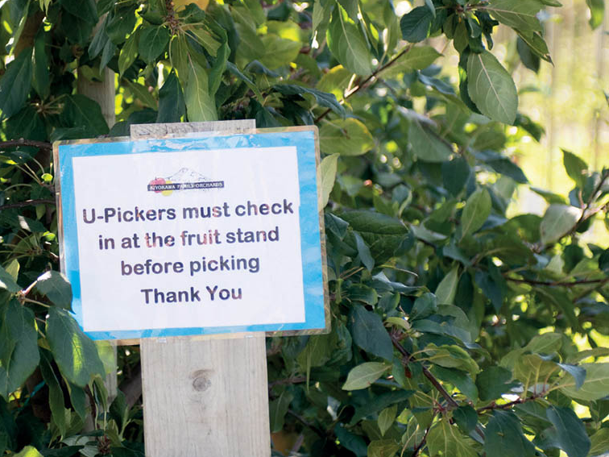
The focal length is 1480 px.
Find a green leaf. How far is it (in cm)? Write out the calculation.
Position in the image: (10, 349)
Edge pixels: (2, 396), (17, 301)
Size in pixels = √((17 − 2)² + (396 − 301)²) = 96 px
Actual size ≈ 9.5 cm
Distance from the camera = focal length × actual size / size in pixels = 1480 × 9.5 / 96 = 146.5 cm
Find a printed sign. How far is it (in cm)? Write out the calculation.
Position in the image: (192, 234)
Edge pixels: (60, 232), (320, 236)
Size in pixels = √((320 − 60)² + (236 − 232)²) = 260 px
Actual size ≈ 28.6 cm
Distance from the camera = focal length × actual size / size in pixels = 1480 × 28.6 / 260 = 162.8 cm
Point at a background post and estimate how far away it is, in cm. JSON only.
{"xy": [108, 112], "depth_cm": 207.4}
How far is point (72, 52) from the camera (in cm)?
202.6
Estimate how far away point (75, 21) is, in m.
1.982
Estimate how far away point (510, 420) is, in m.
1.574
